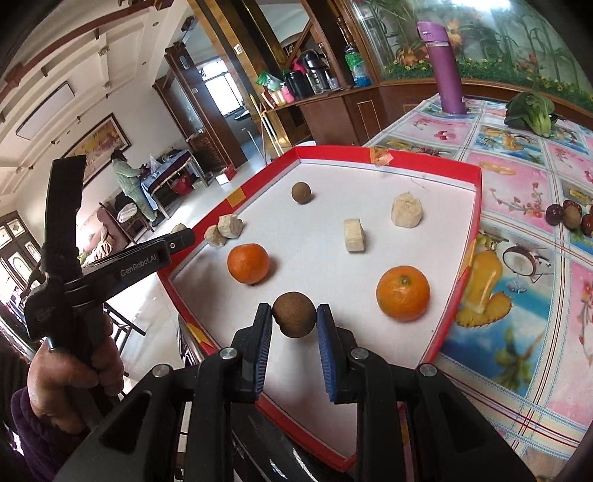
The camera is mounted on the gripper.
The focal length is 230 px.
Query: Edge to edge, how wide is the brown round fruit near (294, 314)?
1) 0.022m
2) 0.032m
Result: 1
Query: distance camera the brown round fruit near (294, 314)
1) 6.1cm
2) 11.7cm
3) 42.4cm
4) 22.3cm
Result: 2
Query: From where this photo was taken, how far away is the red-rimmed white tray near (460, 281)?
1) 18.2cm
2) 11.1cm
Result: 2
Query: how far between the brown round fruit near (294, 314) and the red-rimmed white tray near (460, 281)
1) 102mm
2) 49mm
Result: 1
